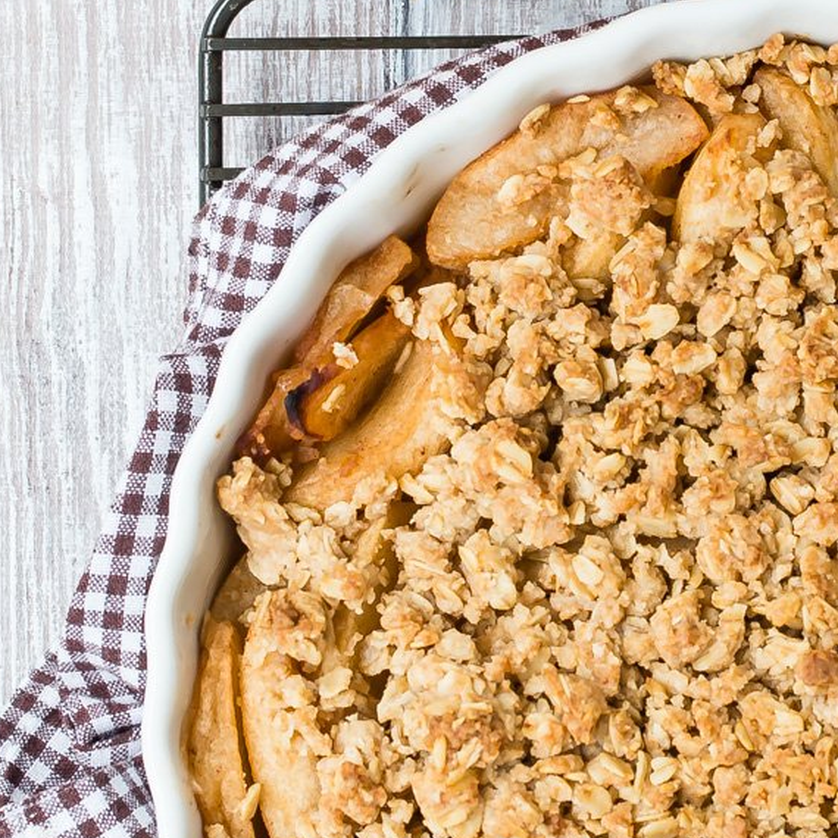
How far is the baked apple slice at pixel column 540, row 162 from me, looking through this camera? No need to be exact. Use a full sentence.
From where the picture was taken, the baked apple slice at pixel column 540, row 162 is about 62 centimeters away.
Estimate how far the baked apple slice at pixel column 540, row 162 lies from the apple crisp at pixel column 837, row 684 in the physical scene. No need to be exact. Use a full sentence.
Between the apple crisp at pixel column 837, row 684 and the baked apple slice at pixel column 540, row 162, the distance is 12 centimeters.
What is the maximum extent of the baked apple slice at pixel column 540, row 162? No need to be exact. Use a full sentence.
The maximum extent of the baked apple slice at pixel column 540, row 162 is roughly 6 centimeters.
